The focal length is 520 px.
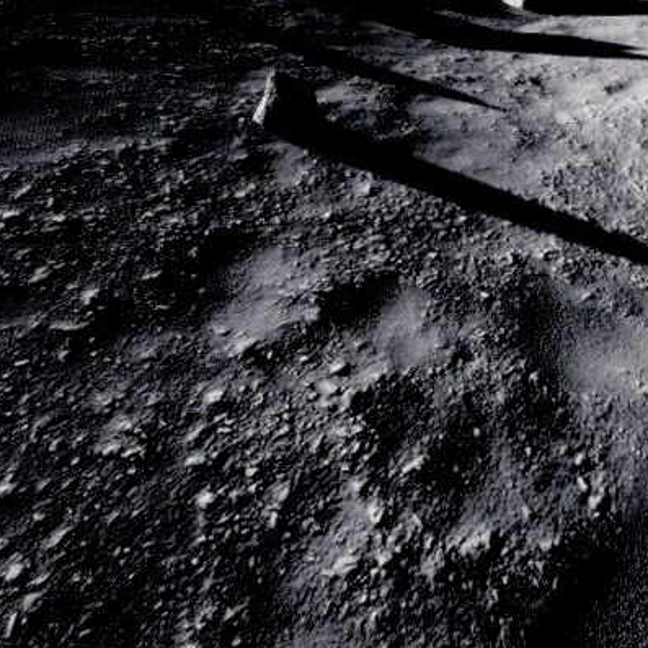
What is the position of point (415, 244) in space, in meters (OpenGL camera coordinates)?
(0.69, 0.62, -3.86)

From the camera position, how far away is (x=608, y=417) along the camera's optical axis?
9.13 ft

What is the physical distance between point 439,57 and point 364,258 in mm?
5976

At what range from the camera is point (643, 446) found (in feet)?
8.72

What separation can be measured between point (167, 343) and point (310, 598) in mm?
1513

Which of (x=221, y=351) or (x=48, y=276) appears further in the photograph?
(x=48, y=276)

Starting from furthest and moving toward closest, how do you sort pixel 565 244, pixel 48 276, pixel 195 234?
1. pixel 565 244
2. pixel 195 234
3. pixel 48 276

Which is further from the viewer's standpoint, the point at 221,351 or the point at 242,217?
the point at 242,217

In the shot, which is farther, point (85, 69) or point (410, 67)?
point (410, 67)

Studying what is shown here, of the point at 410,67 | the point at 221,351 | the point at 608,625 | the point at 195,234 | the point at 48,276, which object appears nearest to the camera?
the point at 608,625

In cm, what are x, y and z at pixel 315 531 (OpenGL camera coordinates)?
(-3, -85, -227)

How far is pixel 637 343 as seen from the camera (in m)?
3.21

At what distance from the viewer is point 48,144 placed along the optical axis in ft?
14.2

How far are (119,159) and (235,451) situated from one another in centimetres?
300

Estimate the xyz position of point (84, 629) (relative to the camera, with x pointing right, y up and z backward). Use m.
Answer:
(-0.83, -1.05, -1.97)

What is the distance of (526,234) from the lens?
4.07m

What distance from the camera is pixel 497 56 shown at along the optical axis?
26.9 feet

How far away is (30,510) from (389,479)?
150cm

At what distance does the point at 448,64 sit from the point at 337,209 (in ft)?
16.6

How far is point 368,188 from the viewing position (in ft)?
14.5

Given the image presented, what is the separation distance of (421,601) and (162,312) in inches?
79.6

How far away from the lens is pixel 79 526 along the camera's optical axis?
7.24ft

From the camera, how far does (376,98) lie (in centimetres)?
611
